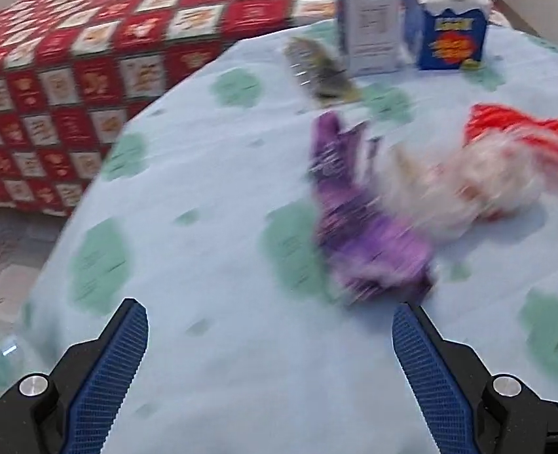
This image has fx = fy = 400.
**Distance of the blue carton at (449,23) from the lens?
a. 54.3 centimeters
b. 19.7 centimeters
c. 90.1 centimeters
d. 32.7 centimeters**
d

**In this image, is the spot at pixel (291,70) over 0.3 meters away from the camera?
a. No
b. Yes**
b

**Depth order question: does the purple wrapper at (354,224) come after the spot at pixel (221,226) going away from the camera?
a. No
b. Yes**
a

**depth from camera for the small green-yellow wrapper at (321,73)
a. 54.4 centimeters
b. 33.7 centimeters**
b

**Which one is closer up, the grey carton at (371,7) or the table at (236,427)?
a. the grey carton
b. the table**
b

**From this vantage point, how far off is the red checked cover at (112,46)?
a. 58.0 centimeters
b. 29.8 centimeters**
a

